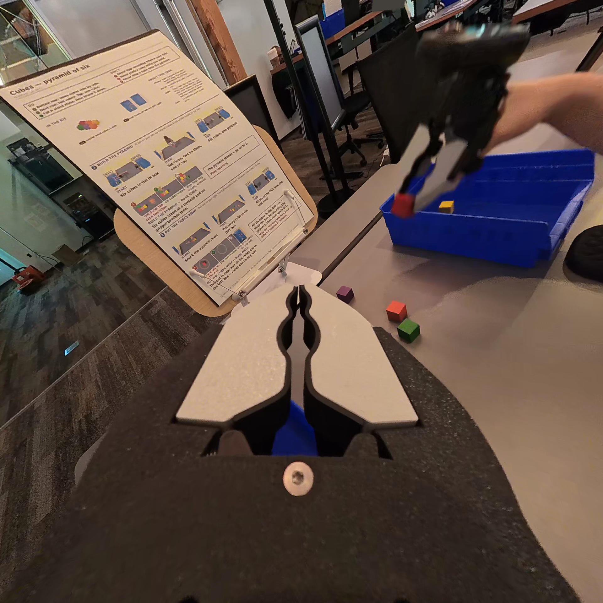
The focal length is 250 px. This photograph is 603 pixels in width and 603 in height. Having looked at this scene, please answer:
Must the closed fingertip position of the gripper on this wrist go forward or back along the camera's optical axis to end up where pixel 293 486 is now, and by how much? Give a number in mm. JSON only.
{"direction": "back", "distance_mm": 93}

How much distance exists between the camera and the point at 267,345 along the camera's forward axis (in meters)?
0.087

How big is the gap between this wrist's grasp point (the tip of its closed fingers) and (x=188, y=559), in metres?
0.117

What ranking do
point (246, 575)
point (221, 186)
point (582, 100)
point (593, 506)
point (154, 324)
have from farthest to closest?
point (154, 324) > point (221, 186) > point (582, 100) > point (593, 506) > point (246, 575)

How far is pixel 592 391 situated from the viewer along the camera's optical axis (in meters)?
0.299

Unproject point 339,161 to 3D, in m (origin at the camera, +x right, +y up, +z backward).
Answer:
(0.184, 0.674, -1.218)

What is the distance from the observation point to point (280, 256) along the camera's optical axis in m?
0.509

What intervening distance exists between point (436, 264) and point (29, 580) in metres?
0.590

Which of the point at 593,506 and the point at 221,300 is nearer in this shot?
the point at 593,506

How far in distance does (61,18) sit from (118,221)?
13.126 feet

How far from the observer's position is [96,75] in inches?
15.90

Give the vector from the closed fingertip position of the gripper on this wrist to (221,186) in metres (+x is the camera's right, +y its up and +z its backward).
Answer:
(-0.143, 0.200, -0.313)

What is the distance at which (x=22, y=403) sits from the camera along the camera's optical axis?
7.404 feet

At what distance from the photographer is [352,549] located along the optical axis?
4.1 centimetres

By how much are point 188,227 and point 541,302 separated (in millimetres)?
578

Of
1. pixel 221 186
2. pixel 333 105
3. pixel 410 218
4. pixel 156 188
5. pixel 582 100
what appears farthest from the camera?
pixel 333 105

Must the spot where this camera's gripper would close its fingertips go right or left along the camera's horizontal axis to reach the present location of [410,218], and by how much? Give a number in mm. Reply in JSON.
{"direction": "right", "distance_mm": 222}

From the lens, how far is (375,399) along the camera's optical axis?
0.069 m

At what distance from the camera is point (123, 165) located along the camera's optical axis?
390mm

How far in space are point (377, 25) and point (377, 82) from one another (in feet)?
5.654

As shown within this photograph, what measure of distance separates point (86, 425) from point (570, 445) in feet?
7.720

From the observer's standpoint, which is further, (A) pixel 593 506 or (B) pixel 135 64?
(B) pixel 135 64

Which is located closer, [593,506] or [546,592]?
[546,592]

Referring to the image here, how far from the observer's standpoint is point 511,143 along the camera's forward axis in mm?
754

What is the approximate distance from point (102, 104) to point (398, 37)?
1.349 metres

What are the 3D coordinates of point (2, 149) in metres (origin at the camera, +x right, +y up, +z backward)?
(-5.116, 2.594, -4.331)

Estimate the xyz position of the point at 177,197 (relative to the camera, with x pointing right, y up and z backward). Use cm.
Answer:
(-20.7, 17.4, -42.1)
